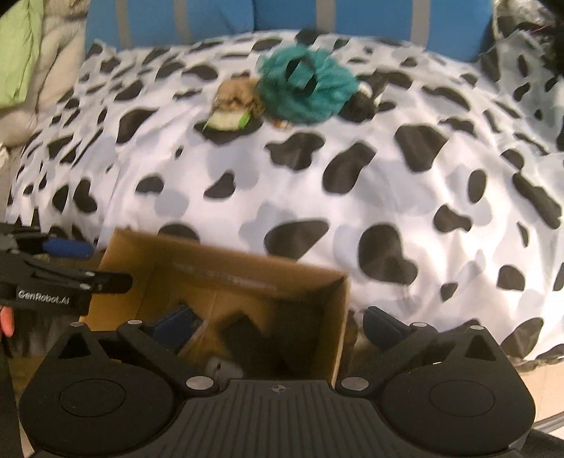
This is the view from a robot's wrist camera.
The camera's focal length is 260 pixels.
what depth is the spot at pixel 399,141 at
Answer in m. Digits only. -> 0.282
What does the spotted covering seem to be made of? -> Soft fabric
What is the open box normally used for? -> It is used for storing or carrying things.
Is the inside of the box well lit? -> No, the inside of the box is dim and shadowy.
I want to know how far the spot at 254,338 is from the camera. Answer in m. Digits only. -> 0.325
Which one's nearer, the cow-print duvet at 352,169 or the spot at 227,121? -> cow-print duvet
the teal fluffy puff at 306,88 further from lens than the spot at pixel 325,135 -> No.
